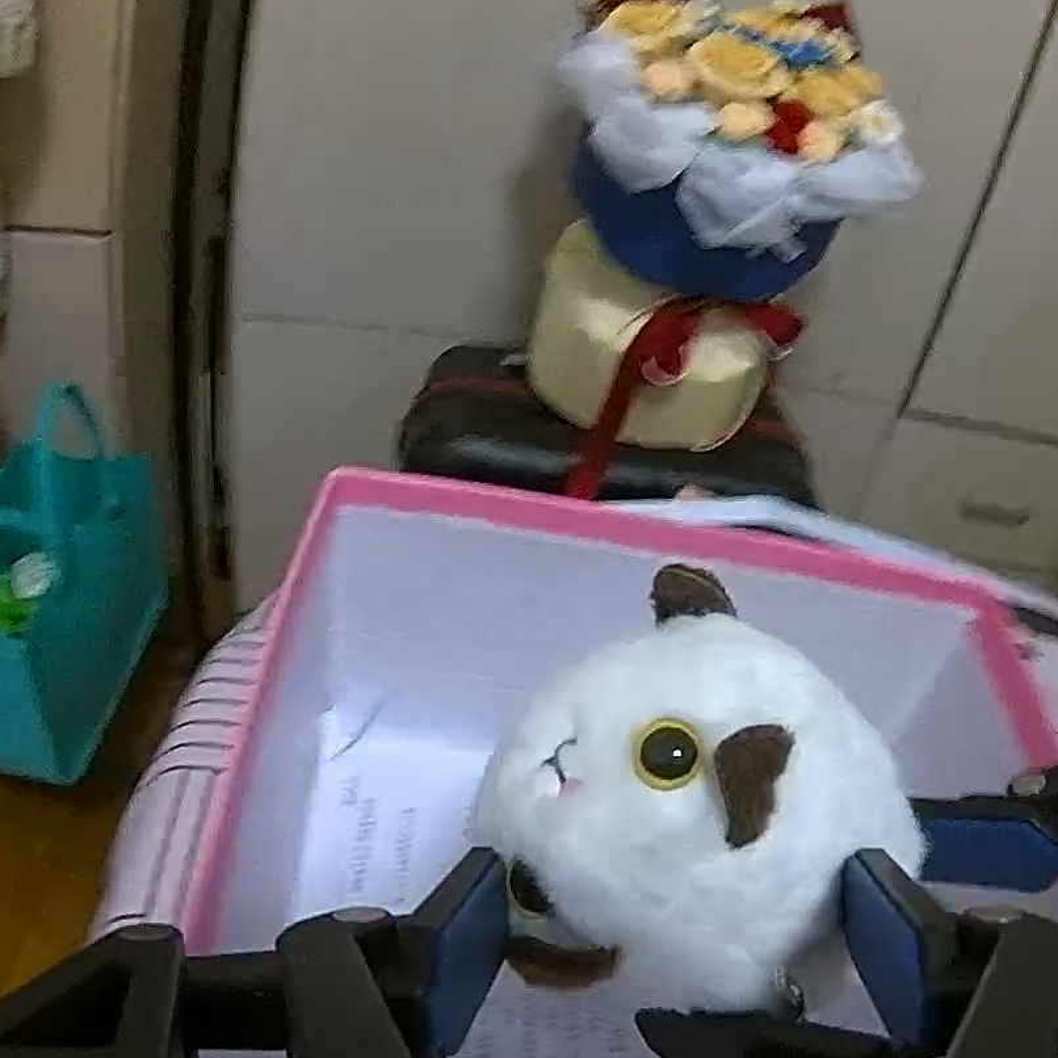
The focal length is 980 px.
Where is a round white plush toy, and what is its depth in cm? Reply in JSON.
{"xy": [679, 800], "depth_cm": 14.7}
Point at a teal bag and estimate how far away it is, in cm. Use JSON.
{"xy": [30, 698], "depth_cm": 70.1}
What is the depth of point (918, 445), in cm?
106.6
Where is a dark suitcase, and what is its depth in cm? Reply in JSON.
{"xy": [475, 425], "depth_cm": 77.7}
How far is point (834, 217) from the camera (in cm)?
61.7
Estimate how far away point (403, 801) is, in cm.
31.1
